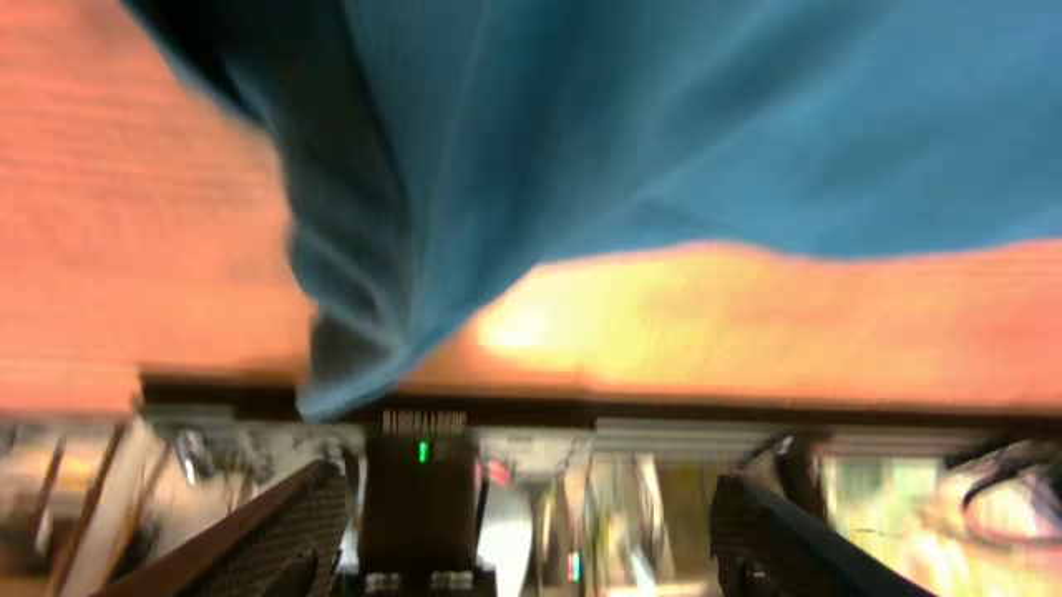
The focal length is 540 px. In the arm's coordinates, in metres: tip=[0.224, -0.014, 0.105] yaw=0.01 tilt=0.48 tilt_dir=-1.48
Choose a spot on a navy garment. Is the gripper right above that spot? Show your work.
Navy garment: at (510, 133)
Where the gripper would land: (516, 125)
Error right in the picture ~ -0.002 m
Error up in the picture ~ -0.003 m
Picture right, in the arm's axes = (cos(yaw), sin(yaw)) = (cos(0.01), sin(0.01)) = (1.000, 0.010)
Picture up, in the arm's axes = (-sin(yaw), cos(yaw)) = (-0.010, 1.000)
Move = error right * picture right + error up * picture up = -0.002 * (1.000, 0.010) + (-0.003) * (-0.010, 1.000) = (-0.002, -0.003) m
Goal = tip + move = (0.224, -0.014) + (-0.002, -0.003) = (0.222, -0.017) m
Length of the move = sqrt((-0.002)**2 + (-0.003)**2) = 0.004 m
Lined up (within 0.02 m)? 0.004 < 0.02, so yes
